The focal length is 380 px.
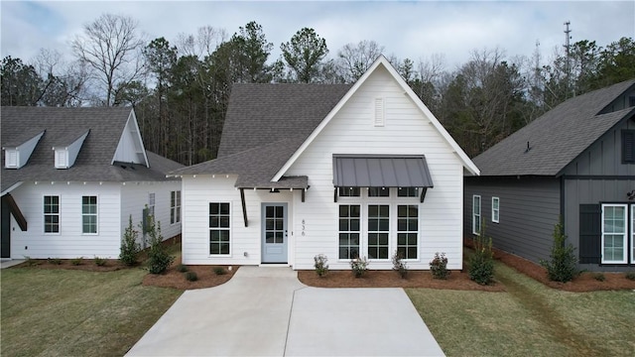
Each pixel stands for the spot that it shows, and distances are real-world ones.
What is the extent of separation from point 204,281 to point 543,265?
1040cm

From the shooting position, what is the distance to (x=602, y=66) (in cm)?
3231

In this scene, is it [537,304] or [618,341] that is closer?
[618,341]

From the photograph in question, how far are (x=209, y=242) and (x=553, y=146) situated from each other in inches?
501

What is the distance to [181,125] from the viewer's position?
121ft

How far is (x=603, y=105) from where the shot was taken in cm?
1377

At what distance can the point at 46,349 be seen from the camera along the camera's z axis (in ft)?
24.6

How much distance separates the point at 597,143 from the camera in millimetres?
12203

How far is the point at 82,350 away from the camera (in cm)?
737

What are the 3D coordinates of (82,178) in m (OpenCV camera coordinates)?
(-8.91, 0.02, 14.55)

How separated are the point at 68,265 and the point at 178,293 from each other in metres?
6.18

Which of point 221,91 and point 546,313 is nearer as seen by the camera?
point 546,313

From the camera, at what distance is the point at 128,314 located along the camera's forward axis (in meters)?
9.10

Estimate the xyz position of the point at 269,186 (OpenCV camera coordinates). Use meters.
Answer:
(-1.50, 0.26, 11.94)

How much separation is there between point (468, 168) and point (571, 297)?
4550 mm

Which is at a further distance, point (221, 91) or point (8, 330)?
point (221, 91)

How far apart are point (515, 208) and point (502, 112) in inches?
954

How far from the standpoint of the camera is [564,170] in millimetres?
12008

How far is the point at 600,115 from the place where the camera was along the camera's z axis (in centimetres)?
1323

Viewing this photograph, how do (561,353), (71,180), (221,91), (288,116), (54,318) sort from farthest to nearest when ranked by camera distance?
(221,91)
(288,116)
(71,180)
(54,318)
(561,353)

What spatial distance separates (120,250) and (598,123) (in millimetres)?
17513

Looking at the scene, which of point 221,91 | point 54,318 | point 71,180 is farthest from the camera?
point 221,91

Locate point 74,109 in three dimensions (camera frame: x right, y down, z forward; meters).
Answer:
(-11.21, -3.19, 17.70)
